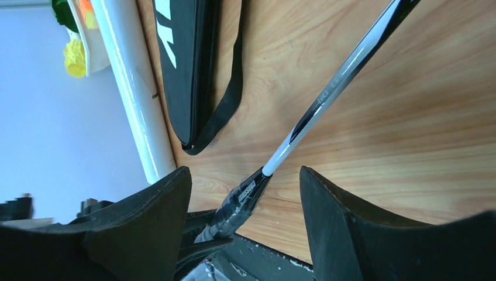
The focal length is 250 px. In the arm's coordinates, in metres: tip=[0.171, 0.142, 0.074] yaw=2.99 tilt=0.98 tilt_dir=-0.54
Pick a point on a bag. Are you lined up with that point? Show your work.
Bag: pixel (186, 17)
Where the gripper would land if lowered vertically: (312, 134)
Error right in the image ≈ -0.139 m
Error up in the image ≈ 0.068 m
Image right, in the arm's axes = (cos(yaw), sin(yaw)) = (cos(2.99), sin(2.99)) = (-0.989, 0.151)
Image up, in the arm's axes = (-sin(yaw), cos(yaw)) = (-0.151, -0.989)
Move = error right · image right + error up · image up = -0.139 · (-0.989, 0.151) + 0.068 · (-0.151, -0.989) = (0.127, -0.088) m
Goal = tip + move = (0.171, 0.142) + (0.127, -0.088) = (0.298, 0.054) m
Length of the move = √(0.127² + (-0.088)²) = 0.155 m
Lined up (within 0.02 m)? 0.155 ≥ 0.02, so no
